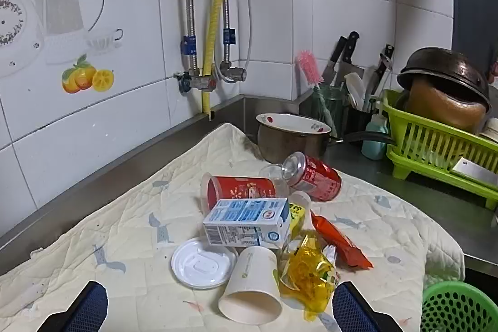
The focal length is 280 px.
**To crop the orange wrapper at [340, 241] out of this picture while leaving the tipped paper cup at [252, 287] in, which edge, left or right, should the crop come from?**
right

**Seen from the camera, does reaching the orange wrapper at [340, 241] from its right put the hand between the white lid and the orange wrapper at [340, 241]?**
no

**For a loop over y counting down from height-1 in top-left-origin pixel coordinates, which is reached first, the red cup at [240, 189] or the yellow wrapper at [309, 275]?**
the yellow wrapper

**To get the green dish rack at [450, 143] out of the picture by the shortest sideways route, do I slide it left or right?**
right

